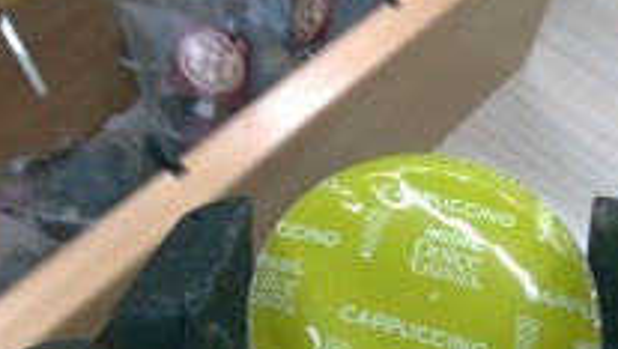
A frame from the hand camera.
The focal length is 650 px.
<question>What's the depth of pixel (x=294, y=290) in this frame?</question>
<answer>roughly 8.5 centimetres</answer>
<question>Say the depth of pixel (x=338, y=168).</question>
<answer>roughly 17.5 centimetres</answer>
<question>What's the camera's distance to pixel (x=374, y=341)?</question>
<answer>roughly 8.0 centimetres</answer>
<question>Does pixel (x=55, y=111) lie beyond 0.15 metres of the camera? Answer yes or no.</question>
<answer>yes</answer>
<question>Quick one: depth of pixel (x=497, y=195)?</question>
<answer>roughly 8.5 centimetres</answer>
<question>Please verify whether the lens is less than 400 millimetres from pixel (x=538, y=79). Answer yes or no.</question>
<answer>yes</answer>
